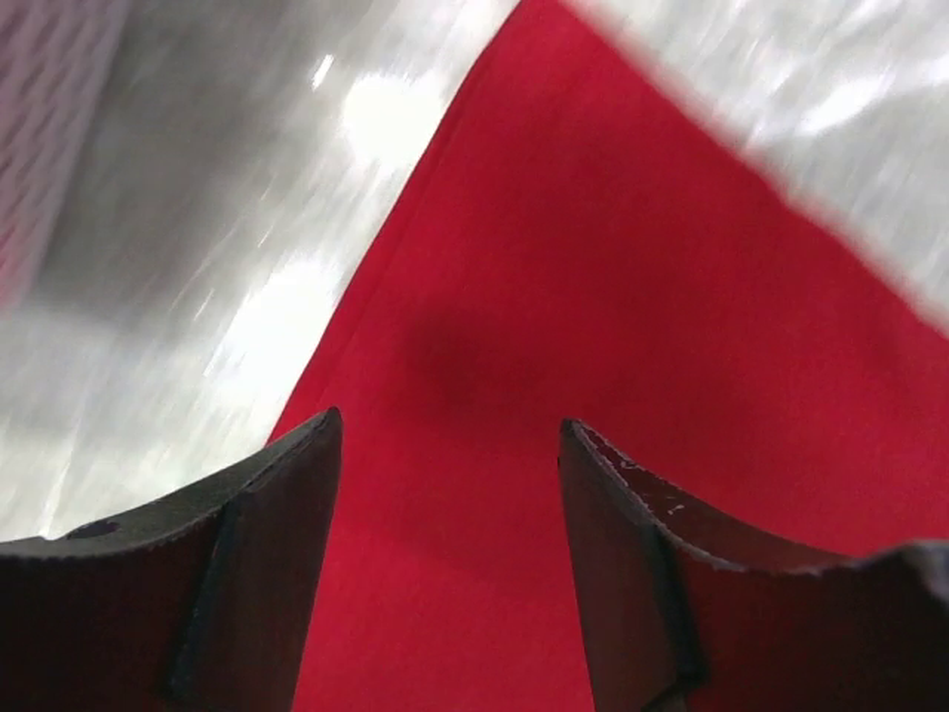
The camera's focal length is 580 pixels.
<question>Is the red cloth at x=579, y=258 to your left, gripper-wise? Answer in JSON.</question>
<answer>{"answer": false}</answer>
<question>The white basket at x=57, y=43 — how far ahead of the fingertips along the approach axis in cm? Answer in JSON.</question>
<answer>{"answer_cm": 7.1}</answer>
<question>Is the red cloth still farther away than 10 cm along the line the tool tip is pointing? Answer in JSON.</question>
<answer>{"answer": false}</answer>
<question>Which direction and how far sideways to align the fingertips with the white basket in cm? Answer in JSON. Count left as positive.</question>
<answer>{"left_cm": 10.0}</answer>
